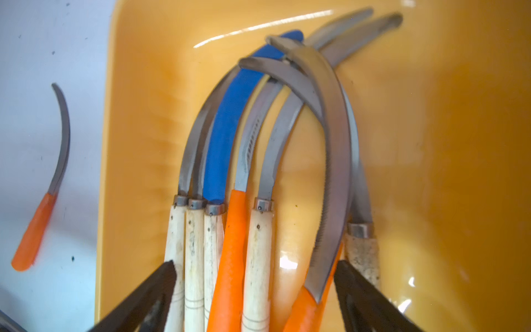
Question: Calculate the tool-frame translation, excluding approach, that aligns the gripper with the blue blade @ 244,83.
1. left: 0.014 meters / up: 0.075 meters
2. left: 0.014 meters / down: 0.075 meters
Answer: 1.

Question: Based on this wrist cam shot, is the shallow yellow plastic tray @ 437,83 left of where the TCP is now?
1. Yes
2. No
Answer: 2.

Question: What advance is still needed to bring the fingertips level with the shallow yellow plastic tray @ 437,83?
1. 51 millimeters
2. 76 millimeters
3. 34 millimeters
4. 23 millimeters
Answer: 2.

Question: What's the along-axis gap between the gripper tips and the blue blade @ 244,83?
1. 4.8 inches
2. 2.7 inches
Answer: 1.

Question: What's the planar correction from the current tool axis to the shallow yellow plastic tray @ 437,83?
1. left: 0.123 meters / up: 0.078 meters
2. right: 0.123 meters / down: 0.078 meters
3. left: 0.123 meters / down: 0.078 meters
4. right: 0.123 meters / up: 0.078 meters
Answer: 4.

